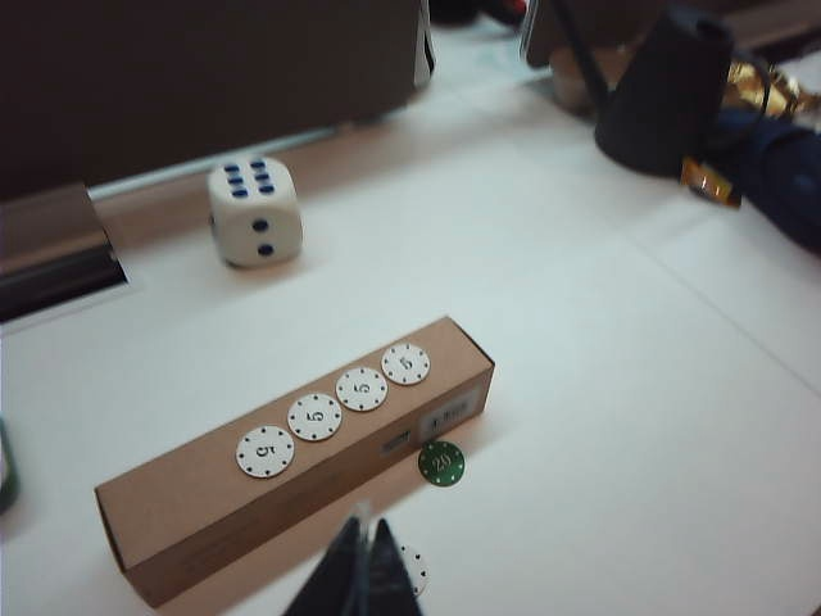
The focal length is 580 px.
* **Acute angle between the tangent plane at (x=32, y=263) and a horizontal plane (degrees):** 2
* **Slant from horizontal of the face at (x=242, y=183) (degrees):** 1
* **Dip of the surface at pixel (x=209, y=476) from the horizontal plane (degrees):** 0
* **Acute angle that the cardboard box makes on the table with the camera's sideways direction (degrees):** 34
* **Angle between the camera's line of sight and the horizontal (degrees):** 49
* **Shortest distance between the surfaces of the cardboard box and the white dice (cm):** 18.5
